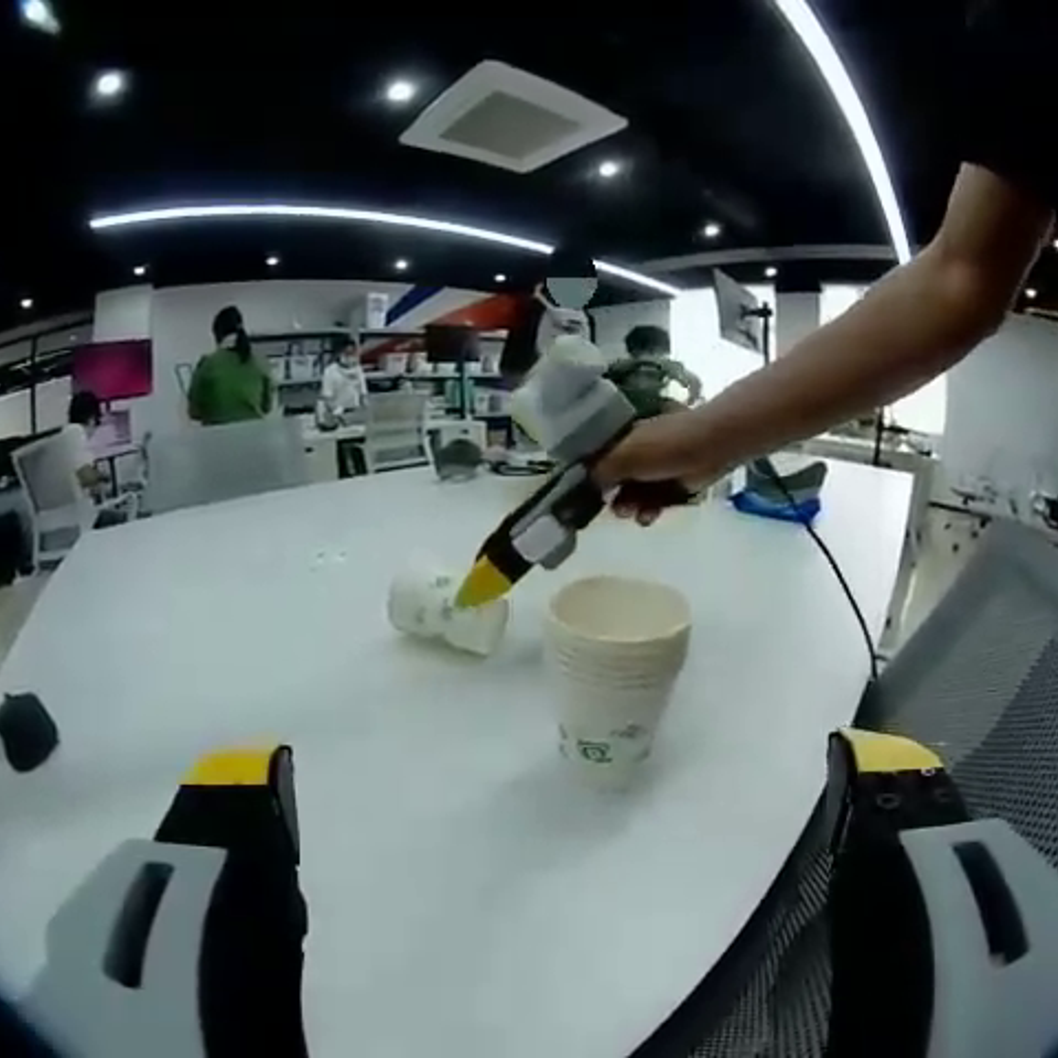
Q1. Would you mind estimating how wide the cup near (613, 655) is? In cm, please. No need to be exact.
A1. 6 cm

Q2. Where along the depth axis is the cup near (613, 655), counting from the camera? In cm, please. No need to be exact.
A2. 20 cm

